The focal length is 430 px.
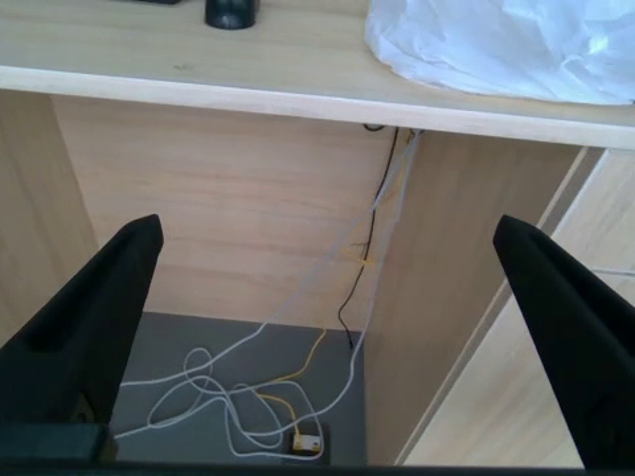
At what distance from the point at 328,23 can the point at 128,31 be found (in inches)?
7.14

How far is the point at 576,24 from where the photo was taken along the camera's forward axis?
24.6 cm

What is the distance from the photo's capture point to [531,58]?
0.28 metres

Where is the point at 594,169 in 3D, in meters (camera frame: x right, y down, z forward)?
(0.203, -0.050, 0.328)

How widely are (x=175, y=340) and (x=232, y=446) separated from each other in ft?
0.98

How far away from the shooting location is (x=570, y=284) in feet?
0.35

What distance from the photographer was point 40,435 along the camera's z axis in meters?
0.06

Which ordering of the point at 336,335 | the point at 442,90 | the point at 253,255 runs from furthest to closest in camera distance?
the point at 336,335
the point at 253,255
the point at 442,90

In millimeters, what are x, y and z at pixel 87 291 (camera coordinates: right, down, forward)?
(-52, 12, 96)

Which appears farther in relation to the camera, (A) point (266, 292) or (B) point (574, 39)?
(A) point (266, 292)

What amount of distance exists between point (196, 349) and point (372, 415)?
1.465 feet

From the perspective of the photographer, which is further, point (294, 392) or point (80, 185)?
point (294, 392)

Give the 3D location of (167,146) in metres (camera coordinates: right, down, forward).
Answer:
(-0.278, -0.170, 0.796)

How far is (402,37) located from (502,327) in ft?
0.97

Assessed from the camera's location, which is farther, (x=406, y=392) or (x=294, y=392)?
(x=294, y=392)

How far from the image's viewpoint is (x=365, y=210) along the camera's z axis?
87.6 cm

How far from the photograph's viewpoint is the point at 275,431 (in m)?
0.94

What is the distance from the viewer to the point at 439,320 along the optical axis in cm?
59.2

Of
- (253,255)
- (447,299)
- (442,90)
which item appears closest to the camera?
(442,90)

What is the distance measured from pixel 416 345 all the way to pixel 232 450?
497mm

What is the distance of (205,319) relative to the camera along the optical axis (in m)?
1.11

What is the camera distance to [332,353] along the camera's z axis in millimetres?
1075

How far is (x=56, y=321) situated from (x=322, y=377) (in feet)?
3.29
